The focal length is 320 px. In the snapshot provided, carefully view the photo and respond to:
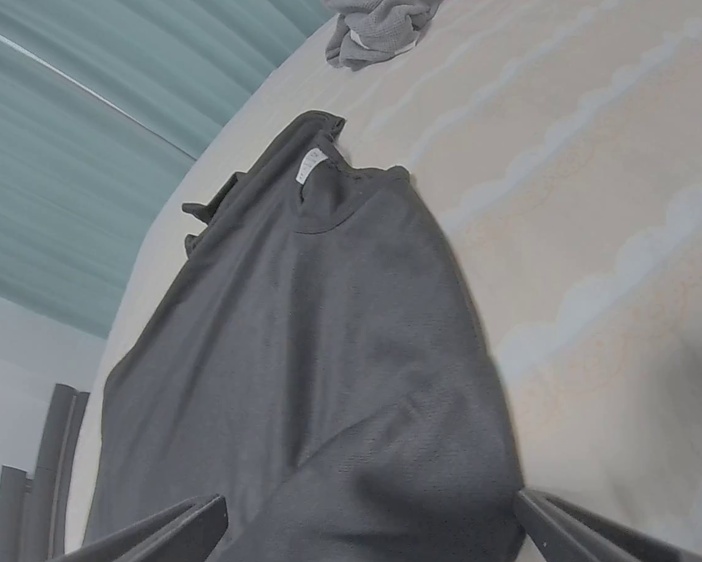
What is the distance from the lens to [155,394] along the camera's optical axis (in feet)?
1.001

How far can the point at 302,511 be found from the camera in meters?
0.111

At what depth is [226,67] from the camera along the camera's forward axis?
1.301 metres

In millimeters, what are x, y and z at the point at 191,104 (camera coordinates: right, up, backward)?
(-743, 853, -1369)

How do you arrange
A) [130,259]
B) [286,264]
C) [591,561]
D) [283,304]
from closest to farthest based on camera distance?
[591,561], [283,304], [286,264], [130,259]

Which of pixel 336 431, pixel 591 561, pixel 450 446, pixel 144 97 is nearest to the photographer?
pixel 591 561

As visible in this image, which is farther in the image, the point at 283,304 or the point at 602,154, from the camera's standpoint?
the point at 283,304

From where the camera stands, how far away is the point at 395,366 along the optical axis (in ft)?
0.418

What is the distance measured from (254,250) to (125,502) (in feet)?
1.043

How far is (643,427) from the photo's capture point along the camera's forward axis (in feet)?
0.215

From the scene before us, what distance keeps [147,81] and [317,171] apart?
1580mm

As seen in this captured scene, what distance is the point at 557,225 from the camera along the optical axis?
117mm

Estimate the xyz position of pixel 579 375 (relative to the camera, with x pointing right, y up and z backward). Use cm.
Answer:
(7.4, -2.8, -8.6)

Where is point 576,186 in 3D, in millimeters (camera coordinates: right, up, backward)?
(95, 44, -119)

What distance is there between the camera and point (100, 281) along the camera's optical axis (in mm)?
1848

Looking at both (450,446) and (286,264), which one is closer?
(450,446)

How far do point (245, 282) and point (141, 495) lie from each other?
0.237 metres

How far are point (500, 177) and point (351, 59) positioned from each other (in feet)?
1.062

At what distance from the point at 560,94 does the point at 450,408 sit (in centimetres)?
17.9

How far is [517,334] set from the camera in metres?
0.108

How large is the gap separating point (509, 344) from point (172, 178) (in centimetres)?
186.9

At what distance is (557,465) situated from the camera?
7.7 cm

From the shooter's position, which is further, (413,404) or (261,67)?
(261,67)
